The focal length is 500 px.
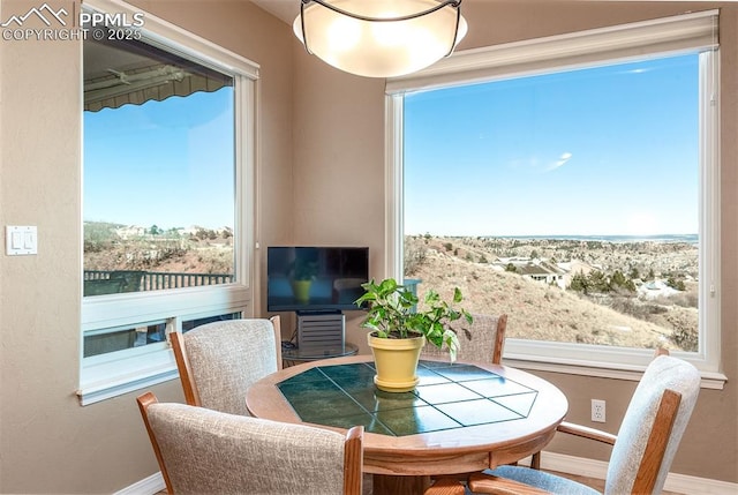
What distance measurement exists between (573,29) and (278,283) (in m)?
2.20

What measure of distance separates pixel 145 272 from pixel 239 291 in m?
0.66

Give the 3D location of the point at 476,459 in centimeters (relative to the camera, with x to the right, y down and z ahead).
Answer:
(27, 54, 128)

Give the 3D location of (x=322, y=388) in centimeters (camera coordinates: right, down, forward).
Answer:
(-16, 49, 175)

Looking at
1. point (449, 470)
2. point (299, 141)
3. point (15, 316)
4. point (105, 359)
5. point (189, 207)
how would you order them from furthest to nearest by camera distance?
point (299, 141)
point (189, 207)
point (105, 359)
point (15, 316)
point (449, 470)

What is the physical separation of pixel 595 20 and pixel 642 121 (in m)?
0.60

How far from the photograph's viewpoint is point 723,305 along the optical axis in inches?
95.3

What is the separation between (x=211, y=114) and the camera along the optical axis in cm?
300

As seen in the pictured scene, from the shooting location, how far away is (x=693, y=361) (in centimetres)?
252

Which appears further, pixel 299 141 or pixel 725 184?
pixel 299 141

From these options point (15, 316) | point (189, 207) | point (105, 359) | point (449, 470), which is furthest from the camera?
point (189, 207)

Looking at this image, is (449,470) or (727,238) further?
(727,238)

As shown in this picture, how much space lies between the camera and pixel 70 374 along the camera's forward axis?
2098mm

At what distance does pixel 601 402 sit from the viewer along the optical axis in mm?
2641

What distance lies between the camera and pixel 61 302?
2061 millimetres

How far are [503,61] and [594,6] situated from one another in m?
0.53

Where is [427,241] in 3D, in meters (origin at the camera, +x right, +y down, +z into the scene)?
(0.38, -0.04, 3.26)

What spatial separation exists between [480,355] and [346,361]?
64 cm

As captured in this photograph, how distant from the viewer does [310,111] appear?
3.48 m

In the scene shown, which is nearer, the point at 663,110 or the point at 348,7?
the point at 348,7

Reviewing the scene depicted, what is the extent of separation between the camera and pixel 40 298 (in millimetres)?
1983

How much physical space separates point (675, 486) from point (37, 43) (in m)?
3.49

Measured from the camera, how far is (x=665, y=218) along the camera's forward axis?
104 inches
